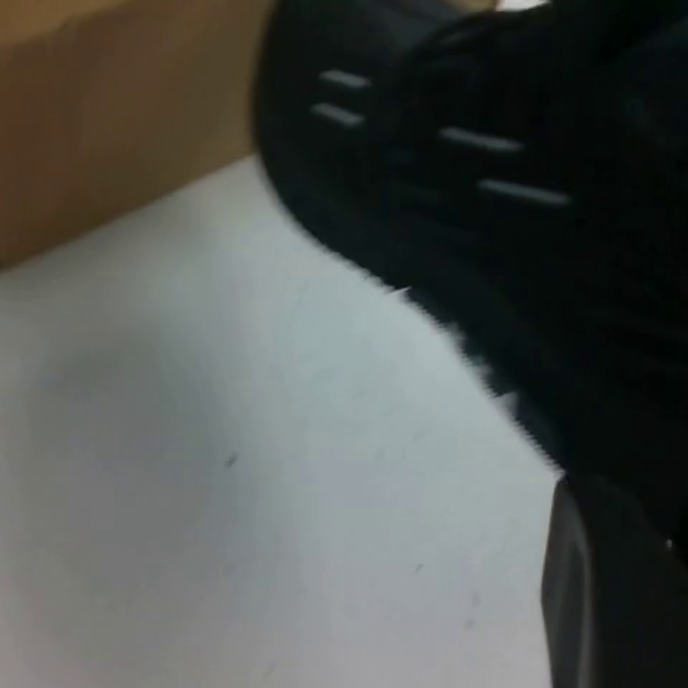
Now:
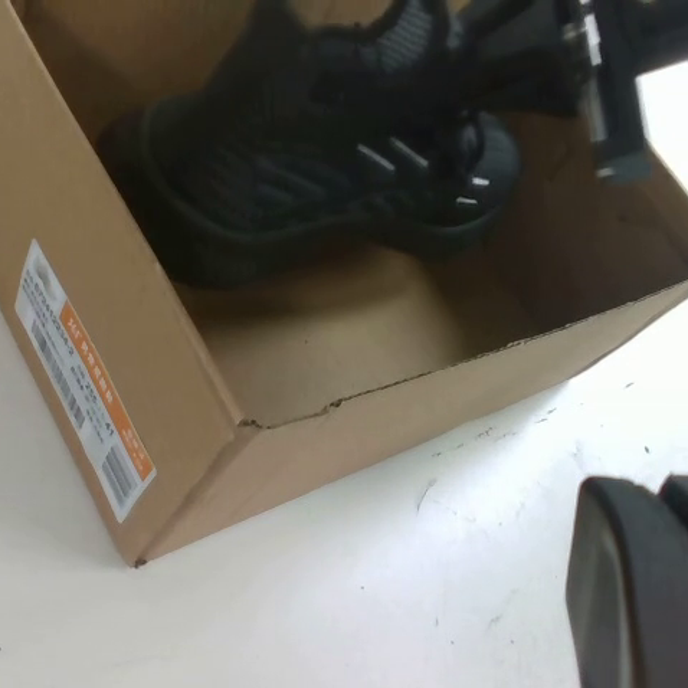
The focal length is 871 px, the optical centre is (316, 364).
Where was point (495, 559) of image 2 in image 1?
hidden
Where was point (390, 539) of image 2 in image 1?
[256, 223]
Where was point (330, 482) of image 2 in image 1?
[191, 184]
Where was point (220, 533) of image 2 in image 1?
[82, 237]
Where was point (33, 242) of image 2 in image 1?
out of view
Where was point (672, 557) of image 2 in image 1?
on the gripper
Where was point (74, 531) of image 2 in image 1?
out of view
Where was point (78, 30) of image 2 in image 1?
out of view
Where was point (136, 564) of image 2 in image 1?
out of view
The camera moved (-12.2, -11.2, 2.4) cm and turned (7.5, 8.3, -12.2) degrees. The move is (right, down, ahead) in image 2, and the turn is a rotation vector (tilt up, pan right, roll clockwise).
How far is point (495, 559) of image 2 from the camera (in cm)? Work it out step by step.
Match in image 1: hidden, so can't triangulate
Depth ≈ 44.8 cm
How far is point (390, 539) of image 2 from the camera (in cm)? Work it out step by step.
Match in image 1: (256, 223)
Lens distortion: small
With the camera's turn undone = (256, 223) rotated by (-7.5, -8.3, 12.2) degrees = (149, 313)
Parallax in x = 149 - 390 = -241 px
Pixels from centre = 149 - 316 = -167 px
Depth = (focal length * move right - pixels from centre * move ahead) / parallax = (871 * (-12.2) - (-167) * 2.4) / (-241) = (-10626.2 - (-400.8)) / (-241) = -10225.4 / (-241) = 42.4 cm
